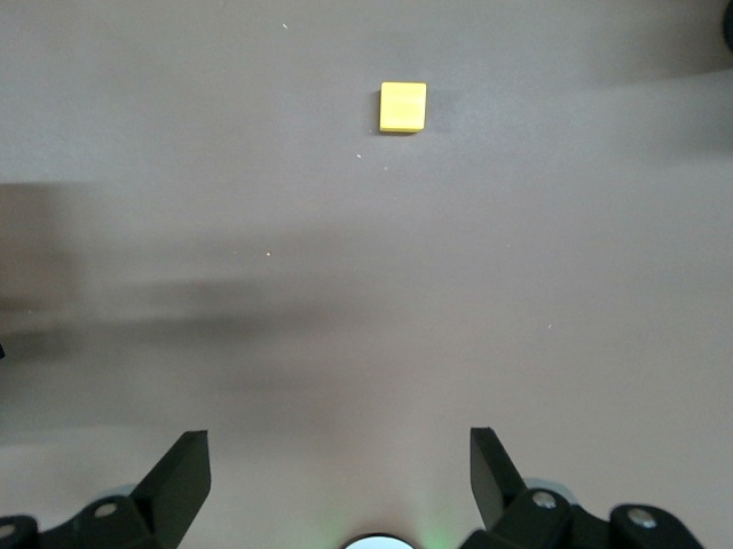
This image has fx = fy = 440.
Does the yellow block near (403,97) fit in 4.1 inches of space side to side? yep
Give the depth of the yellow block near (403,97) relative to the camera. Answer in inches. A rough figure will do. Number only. 19
